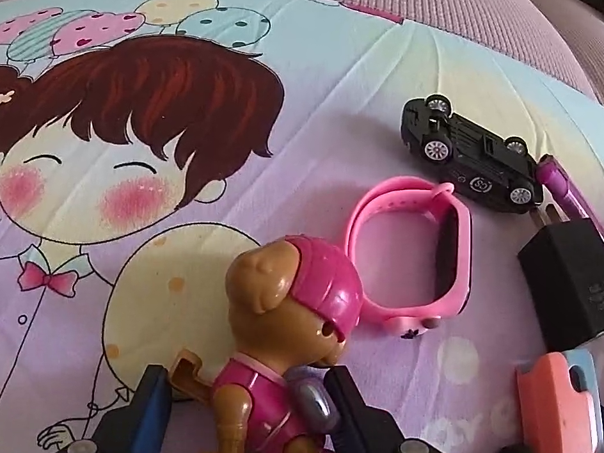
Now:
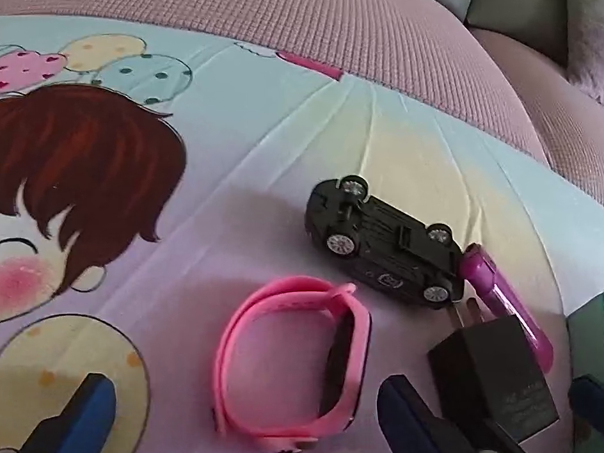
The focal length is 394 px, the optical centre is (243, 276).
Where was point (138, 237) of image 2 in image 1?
[252, 154]
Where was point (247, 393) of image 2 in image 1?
[370, 283]
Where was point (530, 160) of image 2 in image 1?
[582, 96]
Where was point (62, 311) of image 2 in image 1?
[187, 221]
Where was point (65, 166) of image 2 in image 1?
[169, 100]
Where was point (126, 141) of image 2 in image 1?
[223, 77]
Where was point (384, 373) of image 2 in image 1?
[485, 267]
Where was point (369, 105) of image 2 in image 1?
[433, 46]
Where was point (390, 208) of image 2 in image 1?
[471, 124]
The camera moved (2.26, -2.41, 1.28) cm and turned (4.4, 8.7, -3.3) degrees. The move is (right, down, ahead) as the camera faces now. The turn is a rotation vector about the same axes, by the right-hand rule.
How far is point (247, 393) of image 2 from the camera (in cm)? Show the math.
Same point in image 1: (370, 283)
Lens distortion: small
With the camera's turn undone = (370, 283) rotated by (-4.4, -8.7, 3.3) degrees = (306, 318)
Disparity in y = 318 - 393 = -75 px
Pixels from centre = 318 - 276 = 42 px
Depth = (focal length * move down - pixels from centre * move ahead) / disparity = (394 * (-2.41) - 42 * 1.28) / (-75) = (-949.54 - 53.76) / (-75) = -1003.3 / (-75) = 13.4 cm
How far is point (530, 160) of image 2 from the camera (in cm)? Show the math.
Same point in image 1: (582, 96)
Lens distortion: too large to triangulate
Depth ~ 25.7 cm
